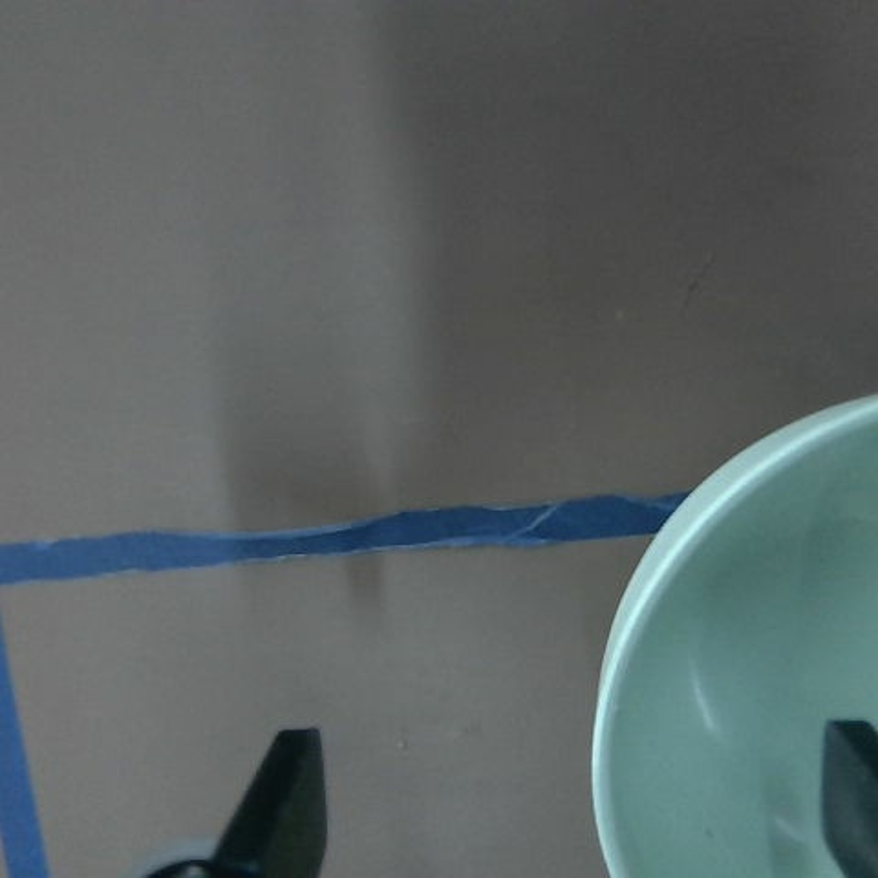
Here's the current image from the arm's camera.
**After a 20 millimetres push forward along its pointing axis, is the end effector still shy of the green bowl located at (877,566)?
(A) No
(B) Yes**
(B)

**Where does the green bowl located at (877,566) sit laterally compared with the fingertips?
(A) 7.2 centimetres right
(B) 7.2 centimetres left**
(A)

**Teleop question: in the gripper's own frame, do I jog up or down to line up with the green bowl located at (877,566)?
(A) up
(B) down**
(A)

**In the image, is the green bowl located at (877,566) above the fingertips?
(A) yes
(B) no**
(A)

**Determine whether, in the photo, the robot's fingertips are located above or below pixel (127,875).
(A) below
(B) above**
(B)

